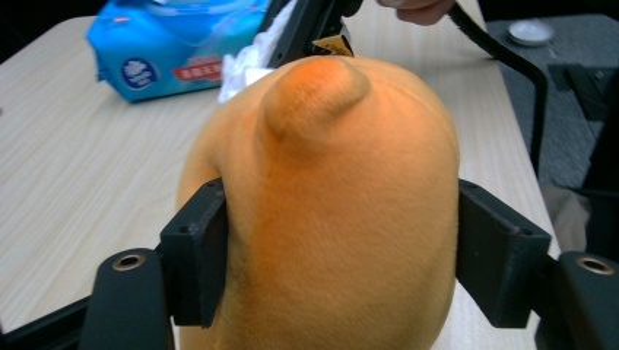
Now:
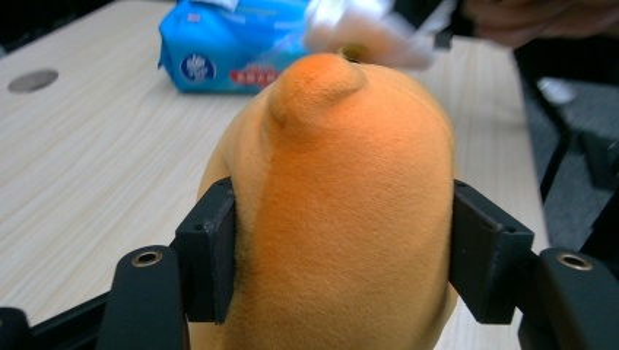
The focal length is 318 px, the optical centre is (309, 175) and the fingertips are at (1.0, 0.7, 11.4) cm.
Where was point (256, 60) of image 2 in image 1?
[197, 51]
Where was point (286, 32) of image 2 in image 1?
[223, 16]
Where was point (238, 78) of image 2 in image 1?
[184, 74]
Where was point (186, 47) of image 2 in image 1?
[121, 54]
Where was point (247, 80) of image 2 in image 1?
[194, 75]
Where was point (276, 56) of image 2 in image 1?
[217, 42]
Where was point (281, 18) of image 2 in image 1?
[215, 3]
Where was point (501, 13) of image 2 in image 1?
out of view
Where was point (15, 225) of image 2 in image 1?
out of view
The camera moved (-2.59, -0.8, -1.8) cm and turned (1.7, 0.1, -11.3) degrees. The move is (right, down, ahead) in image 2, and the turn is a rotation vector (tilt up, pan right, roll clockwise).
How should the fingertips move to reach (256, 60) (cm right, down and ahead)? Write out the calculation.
In image 1: (197, 51)
Lens distortion: small
With the camera's turn undone = (197, 51) rotated by (-1.7, -0.1, 11.3) degrees = (223, 42)
Parallax in x = 223 − 256 = -33 px
Pixels from centre = 223 − 309 = -86 px
Depth = (focal length × move right − pixels from centre × move ahead) ÷ parallax = (318 × (-2.59) − (-86) × (-1.8)) ÷ (-33) = (-823.62 − 154.8) ÷ (-33) = -978.42 ÷ (-33) = 29.6 cm
Right of the camera = (x − centre x) × depth ÷ focal length = (256 − 309) × 29.6 ÷ 318 = -4.9 cm
Down from the camera = (y − centre y) × depth ÷ focal length = (60 − 175) × 29.6 ÷ 318 = -10.7 cm
From the fingertips = (right, down, depth) − fingertips = (-4.9, -10.7, 29.6) − (1.0, 0.7, 11.4) = (-5.9, -11.4, 18.2) cm
Between the fingers? no
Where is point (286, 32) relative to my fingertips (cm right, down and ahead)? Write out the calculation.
In image 1: (223, 16)
Lens distortion: small
With the camera's turn undone = (223, 16) rotated by (-1.7, -0.1, 11.3) degrees = (255, 14)
Parallax in x = 255 − 286 = -31 px
Pixels from centre = 255 − 309 = -54 px
Depth = (focal length × move right − pixels from centre × move ahead) ÷ parallax = (318 × (-2.59) − (-54) × (-1.8)) ÷ (-31) = (-823.62 − 97.2) ÷ (-31) = -920.82 ÷ (-31) = 29.7 cm
Right of the camera = (x − centre x) × depth ÷ focal length = (286 − 309) × 29.7 ÷ 318 = -2.1 cm
Down from the camera = (y − centre y) × depth ÷ focal length = (32 − 175) × 29.7 ÷ 318 = -13.4 cm
From the fingertips = (right, down, depth) − fingertips = (-2.1, -13.4, 29.7) − (1.0, 0.7, 11.4) = (-3.1, -14.1, 18.3) cm
Between the fingers? no
